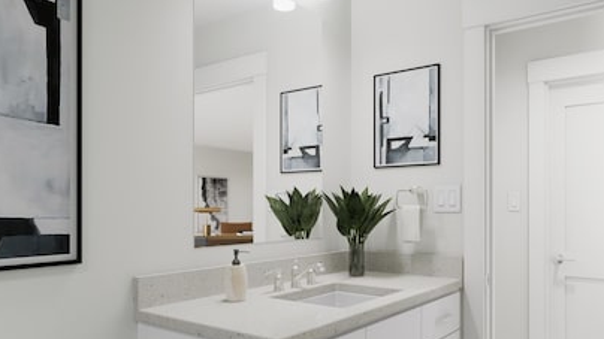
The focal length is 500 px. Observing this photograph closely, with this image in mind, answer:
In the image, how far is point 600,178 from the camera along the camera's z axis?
116 inches

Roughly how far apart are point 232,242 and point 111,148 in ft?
2.02

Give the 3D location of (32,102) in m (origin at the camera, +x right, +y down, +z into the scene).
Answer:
(-0.72, -0.18, 1.40)

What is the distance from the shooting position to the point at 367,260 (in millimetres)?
2520

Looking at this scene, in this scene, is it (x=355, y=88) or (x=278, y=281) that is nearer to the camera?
(x=278, y=281)

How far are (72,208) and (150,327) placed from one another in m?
0.43

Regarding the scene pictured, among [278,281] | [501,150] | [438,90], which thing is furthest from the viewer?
[501,150]

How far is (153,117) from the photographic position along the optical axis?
1.71 metres

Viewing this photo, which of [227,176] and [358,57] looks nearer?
[227,176]

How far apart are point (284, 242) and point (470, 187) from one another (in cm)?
87

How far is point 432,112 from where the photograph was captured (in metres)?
2.36

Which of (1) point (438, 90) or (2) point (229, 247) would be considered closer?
(2) point (229, 247)

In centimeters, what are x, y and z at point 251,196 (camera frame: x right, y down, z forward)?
(-20, 11, 208)

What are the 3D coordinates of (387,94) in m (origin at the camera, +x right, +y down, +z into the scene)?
(0.43, -0.37, 2.51)

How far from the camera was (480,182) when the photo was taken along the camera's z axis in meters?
2.20

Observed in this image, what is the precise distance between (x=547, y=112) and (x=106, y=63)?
2656mm

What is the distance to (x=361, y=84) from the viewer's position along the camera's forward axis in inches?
103

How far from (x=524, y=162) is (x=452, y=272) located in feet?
4.24

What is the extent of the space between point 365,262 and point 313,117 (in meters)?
0.78

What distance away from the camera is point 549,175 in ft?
10.2

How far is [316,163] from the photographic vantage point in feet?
7.95

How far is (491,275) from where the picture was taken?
7.25ft

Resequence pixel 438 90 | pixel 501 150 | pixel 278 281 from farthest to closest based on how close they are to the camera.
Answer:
pixel 501 150 > pixel 438 90 > pixel 278 281
